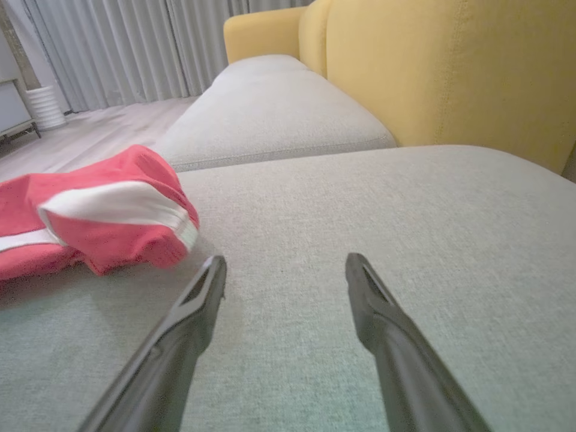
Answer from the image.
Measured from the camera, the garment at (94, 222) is 168 millimeters away.
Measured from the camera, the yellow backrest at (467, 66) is 494 millimeters away.
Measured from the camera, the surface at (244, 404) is 144 millimeters away.
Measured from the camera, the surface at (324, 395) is 145 millimeters away.
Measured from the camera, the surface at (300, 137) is 609 millimeters away.
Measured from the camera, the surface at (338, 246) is 237 millimeters away.
